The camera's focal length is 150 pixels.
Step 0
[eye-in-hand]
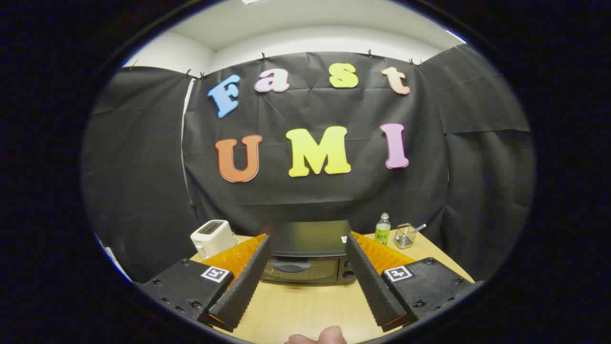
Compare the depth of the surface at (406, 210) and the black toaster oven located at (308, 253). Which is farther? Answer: the surface at (406, 210)
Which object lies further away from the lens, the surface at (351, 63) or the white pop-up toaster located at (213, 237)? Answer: the surface at (351, 63)
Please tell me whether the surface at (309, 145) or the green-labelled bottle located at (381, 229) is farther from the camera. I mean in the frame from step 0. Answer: the surface at (309, 145)
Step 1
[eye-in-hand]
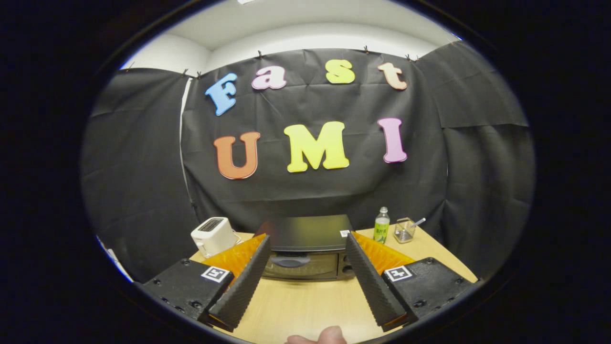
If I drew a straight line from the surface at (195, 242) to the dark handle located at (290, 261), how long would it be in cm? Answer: 41.9 centimeters
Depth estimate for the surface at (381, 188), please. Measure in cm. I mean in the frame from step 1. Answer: 83.6 centimeters
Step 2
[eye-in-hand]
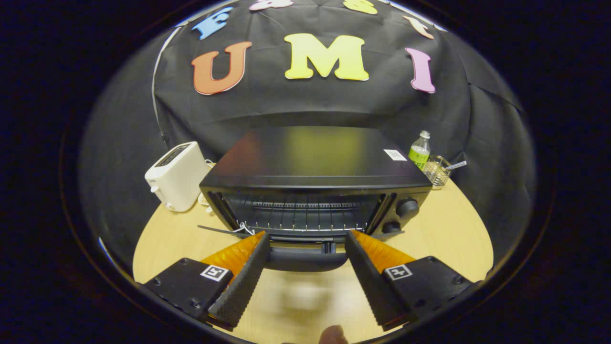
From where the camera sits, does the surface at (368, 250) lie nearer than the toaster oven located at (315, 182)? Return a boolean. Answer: true
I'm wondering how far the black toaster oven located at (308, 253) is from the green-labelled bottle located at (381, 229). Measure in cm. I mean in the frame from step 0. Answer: 32.3 centimeters
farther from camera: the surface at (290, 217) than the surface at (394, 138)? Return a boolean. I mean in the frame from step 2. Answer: false
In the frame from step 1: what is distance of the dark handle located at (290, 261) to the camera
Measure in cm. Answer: 34.0 centimeters
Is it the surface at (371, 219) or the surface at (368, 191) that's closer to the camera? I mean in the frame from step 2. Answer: the surface at (368, 191)
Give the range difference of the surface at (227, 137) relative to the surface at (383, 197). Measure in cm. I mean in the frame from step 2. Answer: 39.3 centimeters
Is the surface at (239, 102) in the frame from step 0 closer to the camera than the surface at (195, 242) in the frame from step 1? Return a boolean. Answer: false
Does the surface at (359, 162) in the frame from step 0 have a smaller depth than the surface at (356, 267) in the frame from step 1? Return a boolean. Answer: false
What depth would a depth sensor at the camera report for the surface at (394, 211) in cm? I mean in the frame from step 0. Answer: 83.0 centimeters
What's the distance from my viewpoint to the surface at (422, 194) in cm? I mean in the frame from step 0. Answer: 81.9 centimeters
